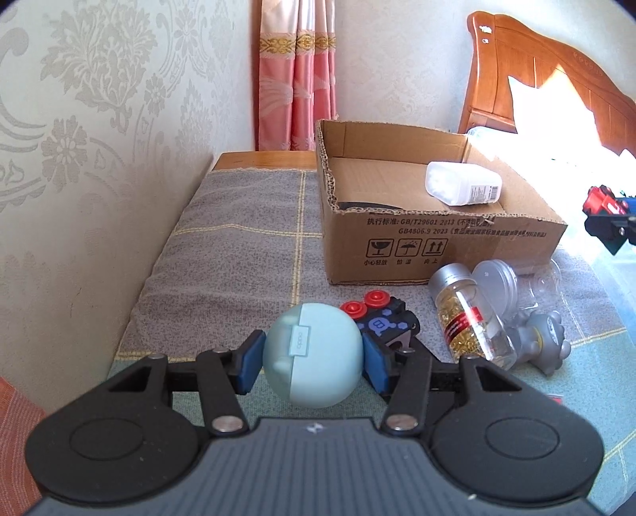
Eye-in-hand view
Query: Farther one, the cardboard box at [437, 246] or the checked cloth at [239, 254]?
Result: checked cloth
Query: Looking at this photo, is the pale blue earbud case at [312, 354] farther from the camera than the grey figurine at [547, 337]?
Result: No
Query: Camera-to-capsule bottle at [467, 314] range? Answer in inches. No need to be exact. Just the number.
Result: 7
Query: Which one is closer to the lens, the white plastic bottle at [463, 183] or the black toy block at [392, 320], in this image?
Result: black toy block
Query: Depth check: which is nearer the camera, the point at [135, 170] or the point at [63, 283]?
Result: point at [63, 283]
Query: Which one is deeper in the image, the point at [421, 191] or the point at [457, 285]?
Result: point at [421, 191]
